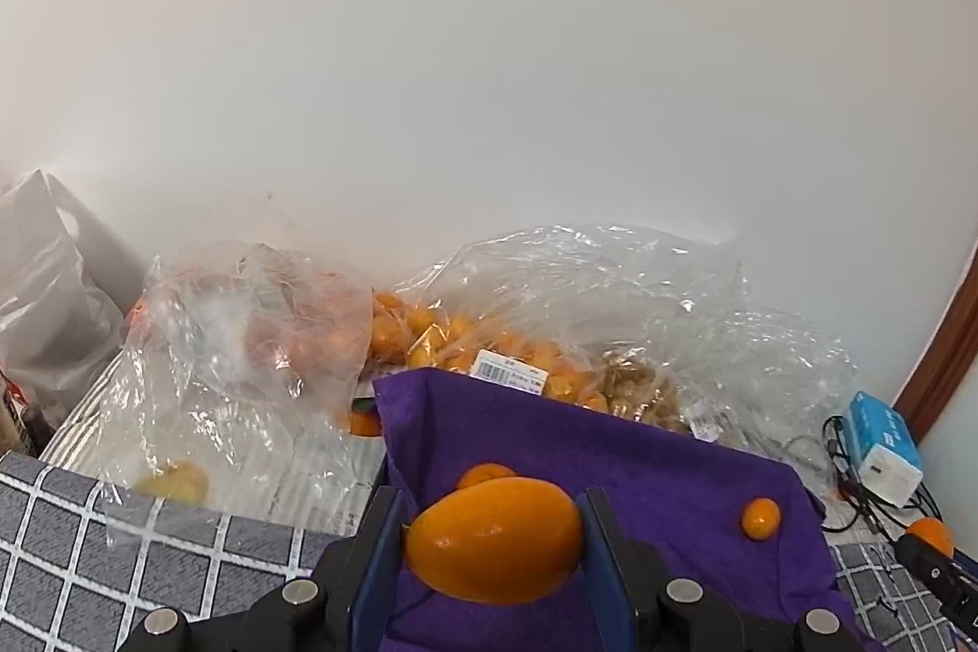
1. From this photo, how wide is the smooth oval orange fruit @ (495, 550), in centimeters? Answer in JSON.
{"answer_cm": 3.7}
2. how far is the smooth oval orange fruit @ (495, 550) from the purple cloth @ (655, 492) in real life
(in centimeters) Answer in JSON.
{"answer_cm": 27.7}
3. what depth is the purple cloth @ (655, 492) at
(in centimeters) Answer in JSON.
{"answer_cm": 34.0}
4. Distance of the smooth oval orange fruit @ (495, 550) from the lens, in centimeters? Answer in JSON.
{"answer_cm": 9.7}
